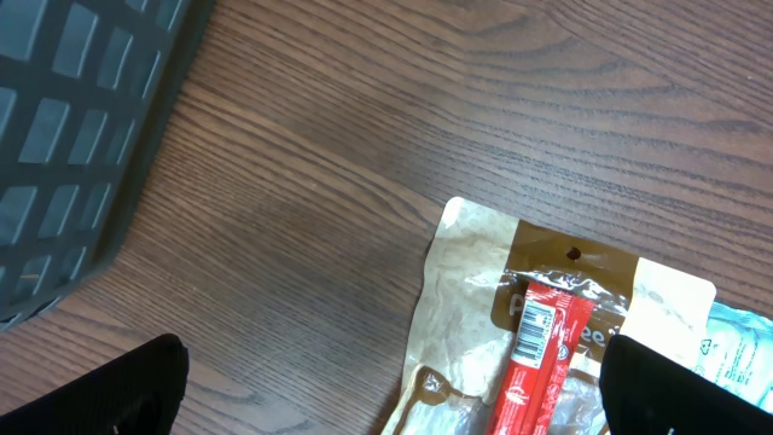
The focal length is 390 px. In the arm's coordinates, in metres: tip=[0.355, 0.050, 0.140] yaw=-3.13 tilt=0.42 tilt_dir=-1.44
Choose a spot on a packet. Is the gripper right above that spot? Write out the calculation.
Packet: pixel (495, 253)
Where the gripper would land: (398, 264)
Offset right in the image ~ 0.058 m
Offset up in the image ~ 0.008 m
Image right, in the arm's axes = (cos(yaw), sin(yaw)) = (cos(-3.13), sin(-3.13)) = (-1.000, -0.012)
Image up, in the arm's axes = (-sin(yaw), cos(yaw)) = (0.012, -1.000)
Move = offset right * image right + offset up * image up = 0.058 * (-1.000, -0.012) + 0.008 * (0.012, -1.000) = (-0.058, -0.009) m
Target = tip + move = (0.355, 0.050) + (-0.058, -0.009) = (0.297, 0.041) m
Length of the move = sqrt((-0.058)**2 + (-0.009)**2) = 0.059 m
Lined up (within 0.02 m)? 0.059 >= 0.02, so no
